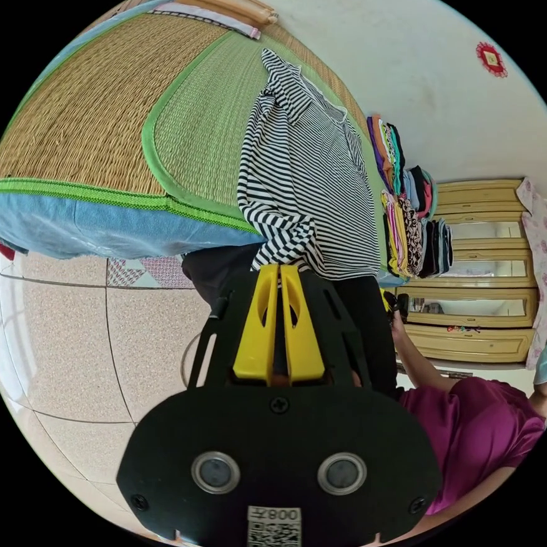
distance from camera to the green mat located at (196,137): 24.2 cm.
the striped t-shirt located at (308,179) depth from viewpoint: 44.7 cm.
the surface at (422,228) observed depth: 146.3 cm.
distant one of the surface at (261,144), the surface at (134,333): The surface at (134,333).
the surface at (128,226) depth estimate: 21.8 cm.
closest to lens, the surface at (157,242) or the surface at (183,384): The surface at (157,242).
